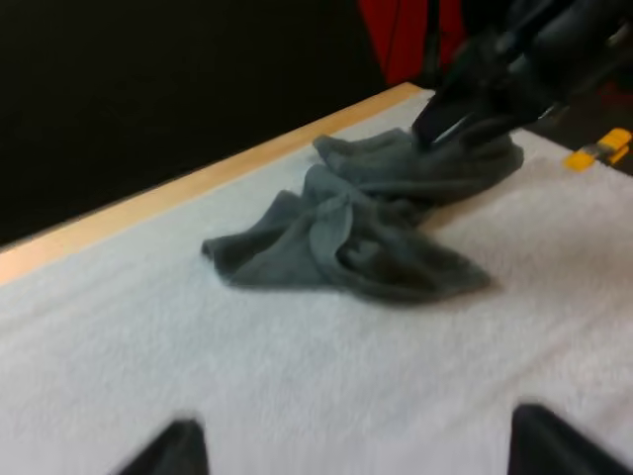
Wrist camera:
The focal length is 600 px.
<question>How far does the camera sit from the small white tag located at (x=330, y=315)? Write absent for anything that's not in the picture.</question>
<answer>absent</answer>
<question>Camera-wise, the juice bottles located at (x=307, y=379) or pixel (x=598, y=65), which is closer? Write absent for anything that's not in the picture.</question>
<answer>absent</answer>
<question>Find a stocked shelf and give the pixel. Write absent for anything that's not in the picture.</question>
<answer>absent</answer>
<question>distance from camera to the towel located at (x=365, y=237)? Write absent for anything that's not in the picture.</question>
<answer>62.5 centimeters</answer>
